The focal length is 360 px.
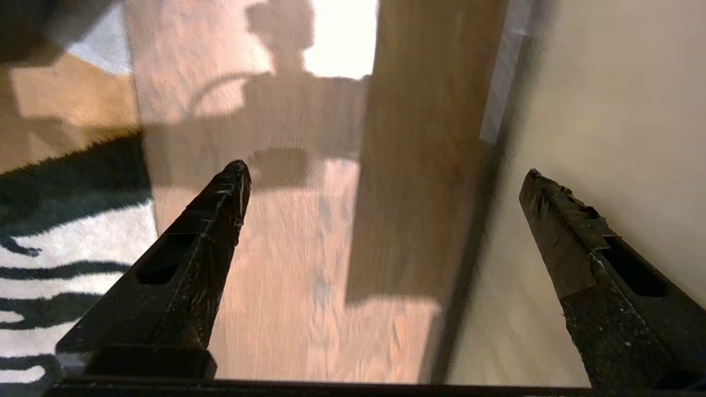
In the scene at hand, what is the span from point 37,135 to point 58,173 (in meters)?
0.05

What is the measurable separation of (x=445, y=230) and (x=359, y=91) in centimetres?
22.3

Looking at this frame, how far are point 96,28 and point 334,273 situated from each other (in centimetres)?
41.6

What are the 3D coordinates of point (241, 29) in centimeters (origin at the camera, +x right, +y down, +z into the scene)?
(-12.7, -19.3, 39.3)

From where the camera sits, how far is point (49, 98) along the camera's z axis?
0.41 metres

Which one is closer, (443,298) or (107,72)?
(107,72)

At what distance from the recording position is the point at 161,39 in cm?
39.5

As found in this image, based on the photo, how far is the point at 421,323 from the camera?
0.56m

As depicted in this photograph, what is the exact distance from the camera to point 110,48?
0.40 m

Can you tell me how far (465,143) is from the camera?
0.44 m

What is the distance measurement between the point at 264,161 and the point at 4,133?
1.006 ft

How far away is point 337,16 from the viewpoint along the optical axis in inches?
15.25

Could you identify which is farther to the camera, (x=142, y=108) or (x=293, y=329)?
(x=293, y=329)

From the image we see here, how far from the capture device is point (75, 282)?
512mm

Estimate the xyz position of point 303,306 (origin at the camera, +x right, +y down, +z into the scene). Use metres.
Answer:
(-0.080, 0.162, 0.549)

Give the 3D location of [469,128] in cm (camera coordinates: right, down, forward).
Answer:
(14.0, -8.9, 43.4)

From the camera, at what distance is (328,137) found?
441mm

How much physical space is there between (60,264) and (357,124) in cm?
46.4

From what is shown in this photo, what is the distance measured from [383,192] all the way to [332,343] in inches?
11.05

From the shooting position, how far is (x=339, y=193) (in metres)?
0.47
